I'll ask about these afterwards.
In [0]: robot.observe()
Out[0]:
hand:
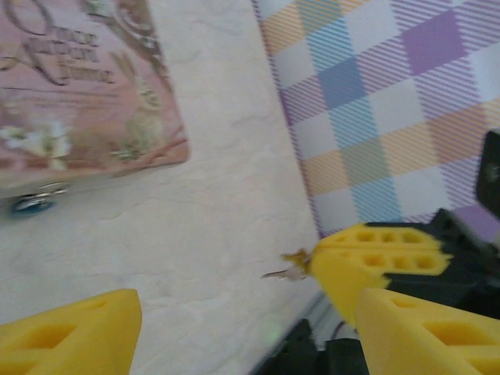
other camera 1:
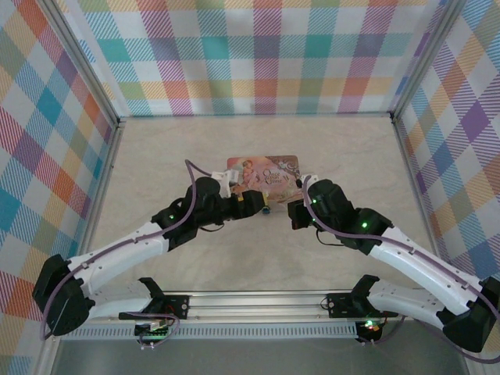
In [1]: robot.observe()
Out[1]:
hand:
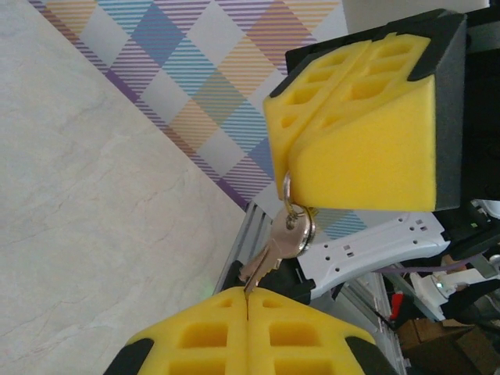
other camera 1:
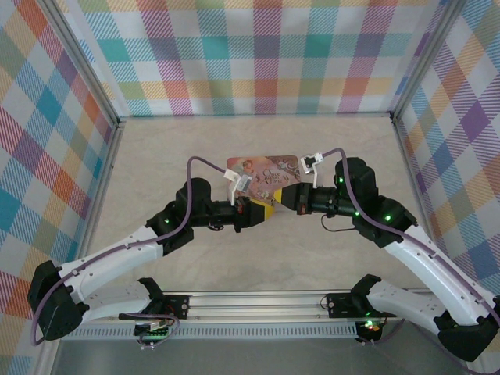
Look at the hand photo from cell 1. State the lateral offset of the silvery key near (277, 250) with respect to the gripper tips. Right 7 millimetres
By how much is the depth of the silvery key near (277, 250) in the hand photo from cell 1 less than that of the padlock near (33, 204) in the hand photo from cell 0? 129 millimetres
